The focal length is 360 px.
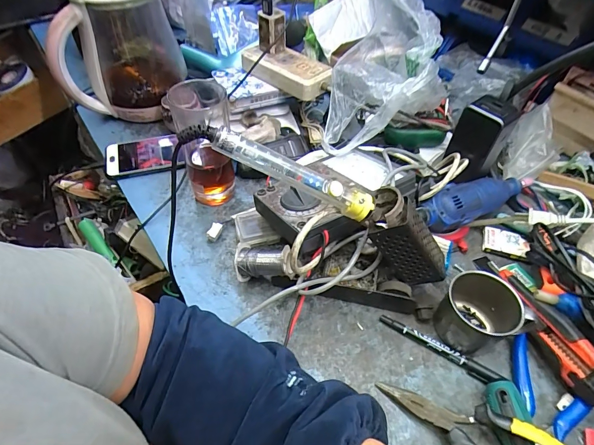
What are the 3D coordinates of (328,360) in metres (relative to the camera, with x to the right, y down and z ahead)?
(0.032, 0.140, 0.362)

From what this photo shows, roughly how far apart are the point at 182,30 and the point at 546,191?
72.4 centimetres

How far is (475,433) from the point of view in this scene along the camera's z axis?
32.5 centimetres

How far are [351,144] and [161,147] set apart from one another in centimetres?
28.2

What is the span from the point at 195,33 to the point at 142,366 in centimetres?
64.1

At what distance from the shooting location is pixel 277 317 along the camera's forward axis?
0.391 meters

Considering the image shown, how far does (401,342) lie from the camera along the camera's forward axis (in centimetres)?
37.8

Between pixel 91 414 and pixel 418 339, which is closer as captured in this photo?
pixel 91 414

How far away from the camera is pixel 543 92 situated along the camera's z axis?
1.833ft

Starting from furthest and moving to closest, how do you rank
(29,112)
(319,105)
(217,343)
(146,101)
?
(29,112), (319,105), (146,101), (217,343)

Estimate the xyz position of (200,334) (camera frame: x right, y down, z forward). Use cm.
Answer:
(-8.1, 9.4, 29.8)

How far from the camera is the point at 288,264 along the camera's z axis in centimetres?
37.3

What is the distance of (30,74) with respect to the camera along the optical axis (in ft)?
2.942

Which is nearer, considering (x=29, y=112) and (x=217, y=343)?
(x=217, y=343)

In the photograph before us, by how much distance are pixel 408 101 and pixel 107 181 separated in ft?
1.674

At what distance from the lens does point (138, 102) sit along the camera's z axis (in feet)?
1.853

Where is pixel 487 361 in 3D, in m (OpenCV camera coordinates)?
(0.197, 0.144, 0.368)

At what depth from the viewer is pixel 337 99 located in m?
0.485

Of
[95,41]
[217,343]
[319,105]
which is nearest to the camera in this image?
[217,343]

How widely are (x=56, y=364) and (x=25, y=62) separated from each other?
1033 mm

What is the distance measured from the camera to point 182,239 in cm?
45.5

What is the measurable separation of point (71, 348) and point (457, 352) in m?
0.342

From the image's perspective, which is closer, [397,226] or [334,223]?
[397,226]
